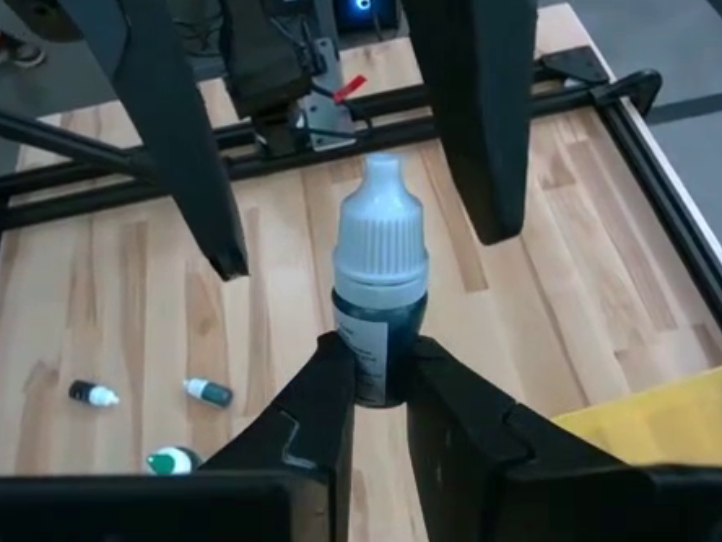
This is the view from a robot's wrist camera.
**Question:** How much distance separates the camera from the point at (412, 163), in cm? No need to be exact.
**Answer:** Around 61 centimeters.

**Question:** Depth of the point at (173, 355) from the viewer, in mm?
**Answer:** Around 523 millimeters.

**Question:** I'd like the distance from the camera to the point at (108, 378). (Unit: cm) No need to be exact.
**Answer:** Around 52 centimeters.

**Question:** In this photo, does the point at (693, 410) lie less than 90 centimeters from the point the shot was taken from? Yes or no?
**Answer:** Yes.

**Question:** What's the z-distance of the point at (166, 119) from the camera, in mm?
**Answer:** Around 80 millimeters.

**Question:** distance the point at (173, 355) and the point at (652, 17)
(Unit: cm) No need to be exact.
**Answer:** Around 215 centimeters.

